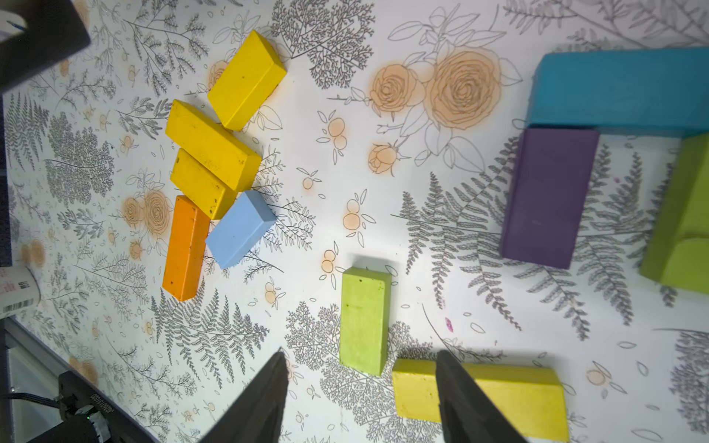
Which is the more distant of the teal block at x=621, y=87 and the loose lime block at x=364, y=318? The loose lime block
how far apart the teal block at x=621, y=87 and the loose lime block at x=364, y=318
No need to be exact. 16cm
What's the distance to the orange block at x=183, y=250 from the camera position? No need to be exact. 22cm
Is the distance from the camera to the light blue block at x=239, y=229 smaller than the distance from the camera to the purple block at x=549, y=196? No
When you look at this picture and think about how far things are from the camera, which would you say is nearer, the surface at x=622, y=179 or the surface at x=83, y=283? The surface at x=622, y=179
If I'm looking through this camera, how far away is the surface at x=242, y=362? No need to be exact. 23cm
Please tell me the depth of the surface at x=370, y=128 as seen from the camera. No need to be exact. 16cm
